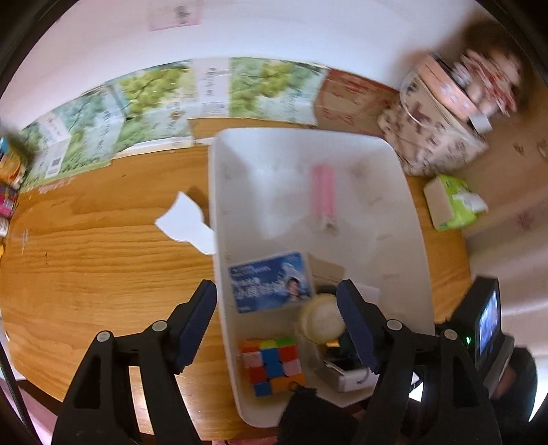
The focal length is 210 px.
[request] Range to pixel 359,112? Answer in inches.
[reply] 14.6 inches
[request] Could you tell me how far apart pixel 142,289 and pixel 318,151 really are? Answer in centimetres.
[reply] 29.4 centimetres
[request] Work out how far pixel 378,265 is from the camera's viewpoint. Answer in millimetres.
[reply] 279 millimetres
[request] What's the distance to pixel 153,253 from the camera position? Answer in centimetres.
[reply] 24.1 centimetres
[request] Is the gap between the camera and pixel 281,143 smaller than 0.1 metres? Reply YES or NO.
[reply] NO
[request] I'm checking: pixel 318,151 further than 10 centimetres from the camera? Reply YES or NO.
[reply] YES
